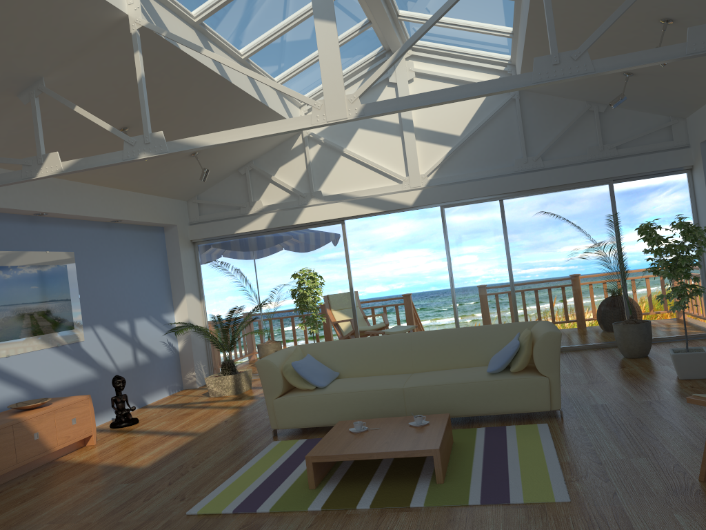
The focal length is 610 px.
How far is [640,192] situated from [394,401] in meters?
4.44

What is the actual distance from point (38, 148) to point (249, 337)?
4.46 m

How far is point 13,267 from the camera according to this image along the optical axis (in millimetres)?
5587

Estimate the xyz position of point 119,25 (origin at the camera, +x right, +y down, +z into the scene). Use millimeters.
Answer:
(-1660, -1704, 4349)

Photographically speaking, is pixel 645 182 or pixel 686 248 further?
pixel 645 182

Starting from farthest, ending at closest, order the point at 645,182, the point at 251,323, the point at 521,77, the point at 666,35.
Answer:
the point at 251,323, the point at 645,182, the point at 666,35, the point at 521,77

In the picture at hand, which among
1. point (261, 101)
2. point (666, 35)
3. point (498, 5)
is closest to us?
point (666, 35)

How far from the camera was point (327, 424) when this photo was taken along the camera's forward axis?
192 inches

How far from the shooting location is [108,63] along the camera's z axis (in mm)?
4699

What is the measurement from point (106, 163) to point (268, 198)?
13.2 feet

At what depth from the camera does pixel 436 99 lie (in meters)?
3.81

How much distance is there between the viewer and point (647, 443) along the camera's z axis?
3728 millimetres

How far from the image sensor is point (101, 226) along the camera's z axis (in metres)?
6.93

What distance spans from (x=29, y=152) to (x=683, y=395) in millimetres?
5763

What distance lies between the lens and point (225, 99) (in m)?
6.23

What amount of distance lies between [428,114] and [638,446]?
5.15 metres

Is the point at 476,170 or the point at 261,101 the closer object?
the point at 261,101

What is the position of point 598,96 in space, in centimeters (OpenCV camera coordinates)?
(282, -194, 703)

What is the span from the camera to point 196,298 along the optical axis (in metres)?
8.45

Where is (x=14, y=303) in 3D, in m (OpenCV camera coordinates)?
(-3.07, 0.35, 5.54)

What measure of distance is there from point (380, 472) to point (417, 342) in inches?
70.3

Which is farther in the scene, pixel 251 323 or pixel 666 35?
pixel 251 323

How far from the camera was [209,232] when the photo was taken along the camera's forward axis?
27.6ft
